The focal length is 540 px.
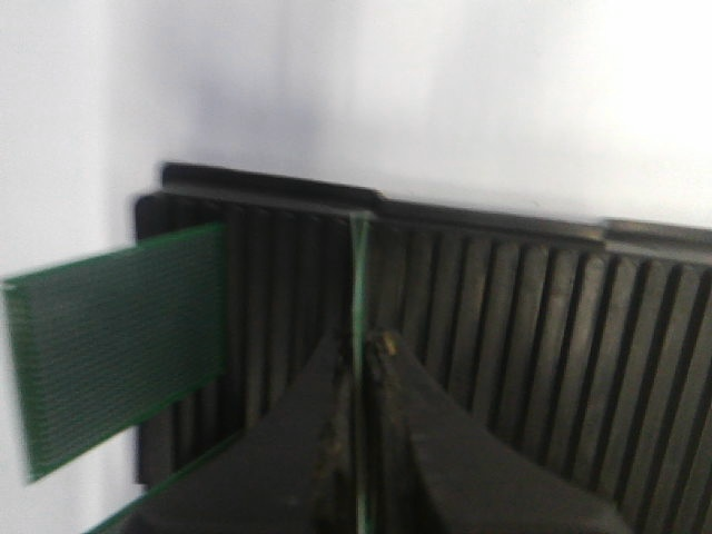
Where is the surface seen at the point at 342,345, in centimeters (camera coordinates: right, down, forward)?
(-0.3, 2.1, 11.1)

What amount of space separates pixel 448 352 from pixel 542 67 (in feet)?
0.36

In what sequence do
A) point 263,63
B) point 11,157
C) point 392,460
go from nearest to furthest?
point 392,460 → point 263,63 → point 11,157

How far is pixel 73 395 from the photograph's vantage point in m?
0.16

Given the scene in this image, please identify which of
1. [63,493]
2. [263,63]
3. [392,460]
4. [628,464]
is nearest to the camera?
[392,460]

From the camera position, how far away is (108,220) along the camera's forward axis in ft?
0.79

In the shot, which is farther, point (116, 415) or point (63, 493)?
point (63, 493)

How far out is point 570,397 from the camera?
0.19m

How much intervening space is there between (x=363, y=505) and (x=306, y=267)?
0.12 metres

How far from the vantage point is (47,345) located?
14.6 cm

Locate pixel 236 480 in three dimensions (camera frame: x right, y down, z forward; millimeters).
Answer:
(-13, 26, 60)

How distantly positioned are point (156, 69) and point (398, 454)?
0.20m

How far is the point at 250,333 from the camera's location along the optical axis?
0.20 m

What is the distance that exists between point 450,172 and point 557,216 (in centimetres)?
4.4

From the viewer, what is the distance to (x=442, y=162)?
214mm

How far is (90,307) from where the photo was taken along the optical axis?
0.15 m

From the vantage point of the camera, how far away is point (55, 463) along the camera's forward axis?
0.15m

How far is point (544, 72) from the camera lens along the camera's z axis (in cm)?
20.2

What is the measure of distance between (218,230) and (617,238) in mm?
142

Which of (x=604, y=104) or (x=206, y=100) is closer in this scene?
(x=604, y=104)

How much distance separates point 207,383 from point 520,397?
0.380 ft

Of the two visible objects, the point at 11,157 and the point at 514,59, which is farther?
the point at 11,157

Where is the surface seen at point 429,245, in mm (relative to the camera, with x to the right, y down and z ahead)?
(25, 1, 185)
